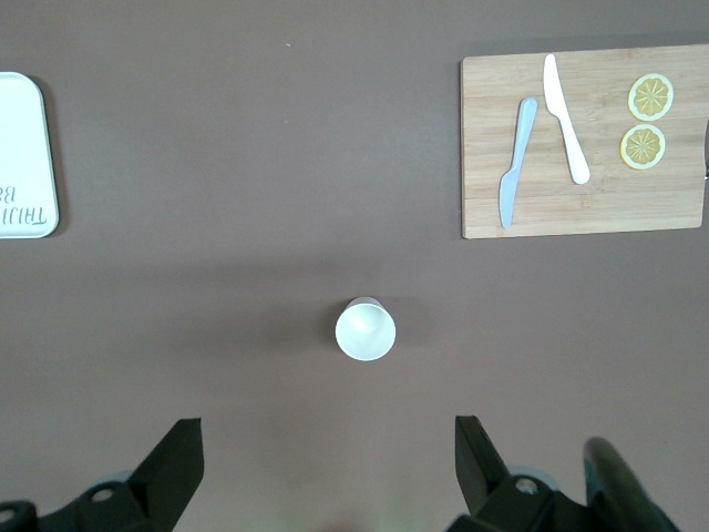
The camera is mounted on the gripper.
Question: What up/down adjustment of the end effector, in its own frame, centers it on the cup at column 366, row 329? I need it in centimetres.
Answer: 6.8 cm down

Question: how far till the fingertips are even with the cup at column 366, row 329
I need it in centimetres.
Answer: 39.7 cm

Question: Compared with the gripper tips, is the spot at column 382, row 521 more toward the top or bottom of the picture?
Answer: Bottom

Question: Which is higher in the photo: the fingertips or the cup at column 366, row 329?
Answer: The cup at column 366, row 329

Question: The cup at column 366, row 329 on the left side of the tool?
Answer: No

